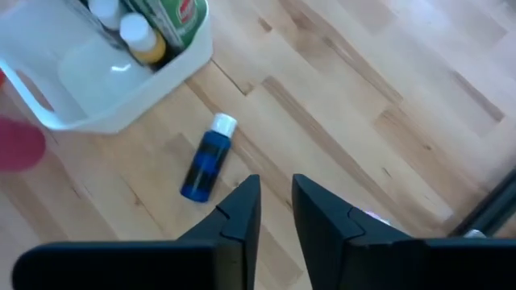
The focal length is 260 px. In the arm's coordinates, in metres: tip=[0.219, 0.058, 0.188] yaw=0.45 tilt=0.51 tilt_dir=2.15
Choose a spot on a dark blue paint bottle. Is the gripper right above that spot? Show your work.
Dark blue paint bottle: at (215, 142)
Where the gripper would land: (277, 183)
Error right in the image ≈ -0.068 m
Error up in the image ≈ 0.044 m
Image right, in the arm's axes = (cos(yaw), sin(yaw)) = (cos(0.45), sin(0.45)) = (0.900, 0.435)
Image up, in the arm's axes = (-sin(yaw), cos(yaw)) = (-0.435, 0.900)
Move = error right * image right + error up * image up = -0.068 * (0.900, 0.435) + 0.044 * (-0.435, 0.900) = (-0.080, 0.010) m
New position = tip + move = (0.219, 0.058) + (-0.080, 0.010) = (0.139, 0.068) m
Length of the move = sqrt((-0.080)^2 + 0.010^2) = 0.081 m
Lined up (within 0.02 m)? 0.081 >= 0.02, so no
